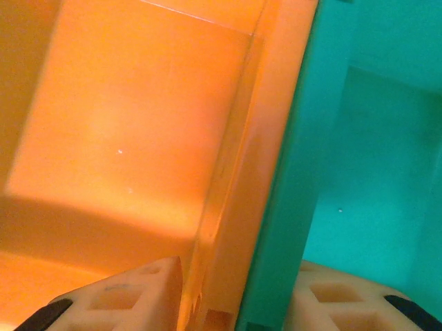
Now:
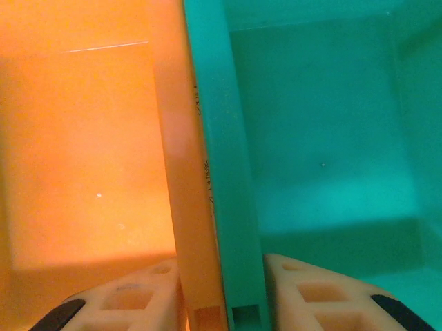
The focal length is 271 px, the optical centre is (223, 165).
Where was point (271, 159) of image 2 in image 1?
[356, 109]
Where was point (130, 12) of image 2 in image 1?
out of view
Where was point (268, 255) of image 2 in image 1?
on the gripper
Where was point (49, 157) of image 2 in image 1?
[137, 68]
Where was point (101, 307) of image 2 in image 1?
on the gripper
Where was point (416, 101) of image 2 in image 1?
out of view
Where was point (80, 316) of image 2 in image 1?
on the gripper
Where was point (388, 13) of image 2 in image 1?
out of view
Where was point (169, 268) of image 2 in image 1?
on the gripper
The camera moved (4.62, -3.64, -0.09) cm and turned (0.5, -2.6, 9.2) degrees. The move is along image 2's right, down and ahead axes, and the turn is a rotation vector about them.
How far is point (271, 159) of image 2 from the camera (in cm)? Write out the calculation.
Match in image 1: (356, 109)
Lens distortion: small
Without the rotation = (356, 109) rotated by (-0.5, 2.6, -9.2) degrees = (360, 88)
Shift in x = 360 - 271 = 89 px
Pixels from centre = 360 - 223 = 137 px
Depth = (focal length * move right - pixels from centre * move ahead) / shift = (271 * 4.62 - 137 * (-0.09)) / 89 = (1252.02 - (-12.33)) / 89 = 1264.35 / 89 = 14.2 cm
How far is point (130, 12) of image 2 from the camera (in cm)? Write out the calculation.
Match in image 1: out of view, so can't triangulate
Depth by eye ~ 11.7 cm
